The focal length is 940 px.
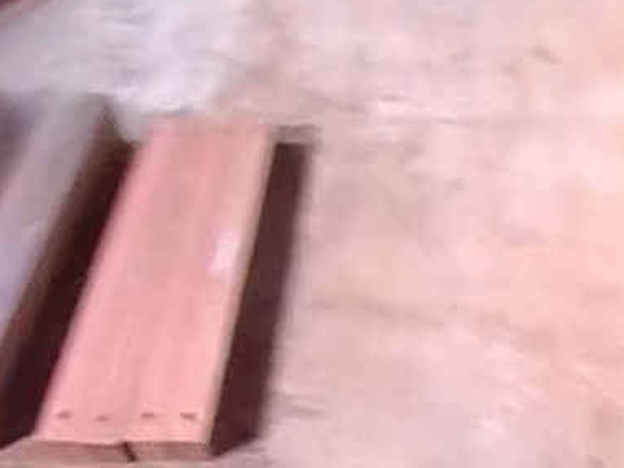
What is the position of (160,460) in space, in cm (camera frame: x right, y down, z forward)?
(-10.8, 16.3, 67.9)

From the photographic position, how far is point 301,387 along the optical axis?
2.301ft

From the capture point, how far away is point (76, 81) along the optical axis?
93.0 cm

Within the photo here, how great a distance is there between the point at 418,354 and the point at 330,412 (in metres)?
0.08

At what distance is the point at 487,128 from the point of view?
33.45 inches

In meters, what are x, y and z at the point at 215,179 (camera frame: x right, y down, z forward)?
(-0.082, -0.046, 0.803)

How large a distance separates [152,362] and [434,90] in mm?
376

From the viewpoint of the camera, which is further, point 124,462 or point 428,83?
point 428,83

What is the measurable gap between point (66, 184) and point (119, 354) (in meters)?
0.17

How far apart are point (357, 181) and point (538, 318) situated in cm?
21.3

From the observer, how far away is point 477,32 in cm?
92.9

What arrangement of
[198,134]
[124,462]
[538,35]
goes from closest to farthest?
1. [124,462]
2. [198,134]
3. [538,35]

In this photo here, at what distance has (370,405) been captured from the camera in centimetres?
69.0

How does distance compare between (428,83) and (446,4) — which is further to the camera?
(446,4)

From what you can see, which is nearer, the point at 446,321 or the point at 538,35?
the point at 446,321

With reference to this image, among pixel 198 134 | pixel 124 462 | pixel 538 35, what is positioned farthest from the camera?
pixel 538 35

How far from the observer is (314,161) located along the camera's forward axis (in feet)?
2.80

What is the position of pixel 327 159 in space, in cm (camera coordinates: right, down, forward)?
(1.4, -6.7, 85.1)

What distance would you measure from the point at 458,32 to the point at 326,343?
15.09 inches

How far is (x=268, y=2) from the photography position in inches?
38.86

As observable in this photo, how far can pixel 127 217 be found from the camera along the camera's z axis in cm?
79.7

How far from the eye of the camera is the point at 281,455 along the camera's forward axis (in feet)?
2.23

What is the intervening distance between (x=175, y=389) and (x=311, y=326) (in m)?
0.11
